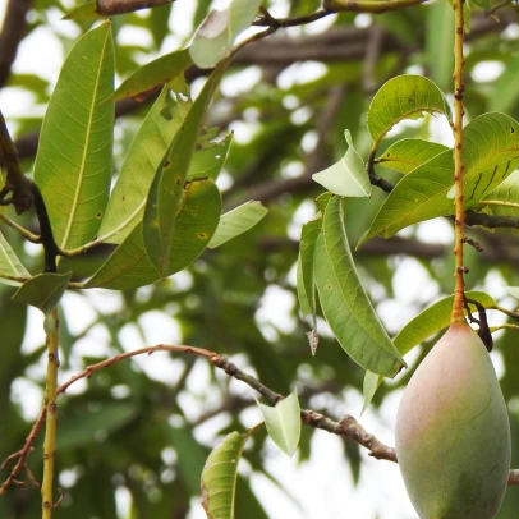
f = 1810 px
Query: Before I do anything, I need to know how wide the leaf at pixel column 79, row 139 is. Report lengths in centimetres.
Result: The physical width of the leaf at pixel column 79, row 139 comes out to 4 centimetres.
Query: Find the depth of the fruit stem at pixel column 47, row 504. Report lengths in centimetres.
Result: Seen from the camera, the fruit stem at pixel column 47, row 504 lies at a depth of 93 centimetres.
Query: please estimate depth for the leaf at pixel column 79, row 139
Report lengths in centimetres.
Result: The distance between the lens and the leaf at pixel column 79, row 139 is 95 centimetres.
